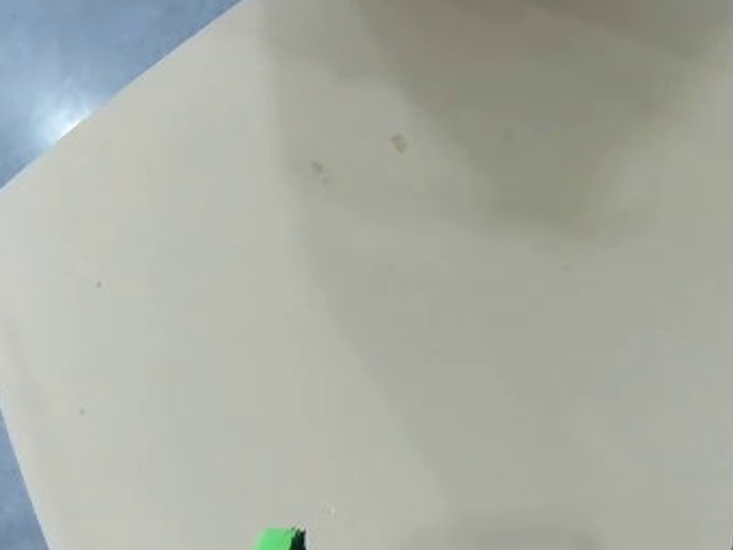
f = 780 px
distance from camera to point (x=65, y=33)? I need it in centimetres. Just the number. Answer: 188.9
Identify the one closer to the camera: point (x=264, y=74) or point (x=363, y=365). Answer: point (x=363, y=365)
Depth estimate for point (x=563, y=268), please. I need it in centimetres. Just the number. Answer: 44.0
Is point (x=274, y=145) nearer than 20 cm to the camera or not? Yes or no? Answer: No.
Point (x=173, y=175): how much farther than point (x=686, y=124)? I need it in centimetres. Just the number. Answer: 11.7
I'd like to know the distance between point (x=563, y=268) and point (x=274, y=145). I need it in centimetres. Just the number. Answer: 21.4
